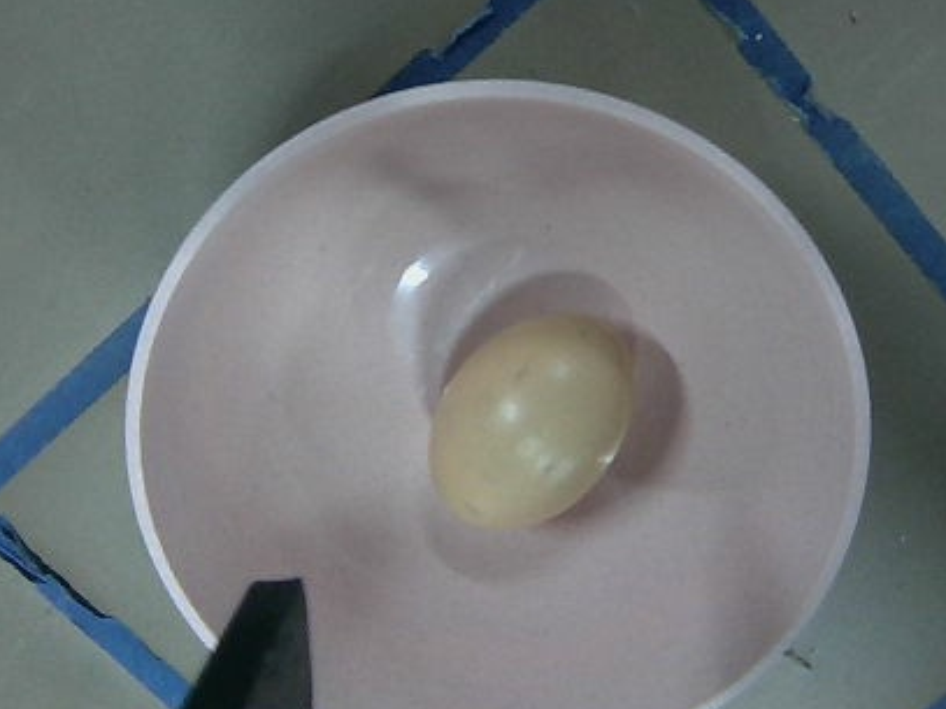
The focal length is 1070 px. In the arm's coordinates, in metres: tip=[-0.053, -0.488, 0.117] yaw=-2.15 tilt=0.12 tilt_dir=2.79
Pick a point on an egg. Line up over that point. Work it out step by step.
Egg: pixel (531, 421)
Spot straight below the gripper: (589, 384)
Offset right in the image ≈ -0.013 m
Offset up in the image ≈ -0.007 m
Image right, in the arm's axes = (cos(yaw), sin(yaw)) = (cos(-2.15), sin(-2.15)) = (-0.547, -0.837)
Image up, in the arm's axes = (-sin(yaw), cos(yaw)) = (0.837, -0.547)
Move = offset right × image right + offset up × image up = -0.013 × (-0.547, -0.837) + (-0.007) × (0.837, -0.547) = (0.001, 0.015) m
New position = tip + move = (-0.053, -0.488) + (0.001, 0.015) = (-0.052, -0.473) m
Distance to move = √(0.001² + 0.015²) = 0.015 m
Already lined up (within 0.02 m)? 0.015 < 0.02, so yes
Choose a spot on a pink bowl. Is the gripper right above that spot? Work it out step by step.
Pink bowl: pixel (433, 215)
Spot straight below the gripper: (589, 384)
Offset right in the image ≈ -0.036 m
Offset up in the image ≈ 0.035 m
Image right, in the arm's axes = (cos(yaw), sin(yaw)) = (cos(-2.15), sin(-2.15)) = (-0.547, -0.837)
Image up, in the arm's axes = (-sin(yaw), cos(yaw)) = (0.837, -0.547)
Move = offset right × image right + offset up × image up = -0.036 × (-0.547, -0.837) + 0.035 × (0.837, -0.547) = (0.049, 0.011) m
New position = tip + move = (-0.053, -0.488) + (0.049, 0.011) = (-0.004, -0.477) m
Distance to move = √(0.049² + 0.011²) = 0.050 m
Lined up (within 0.02 m)? 0.050 ≥ 0.02, so no
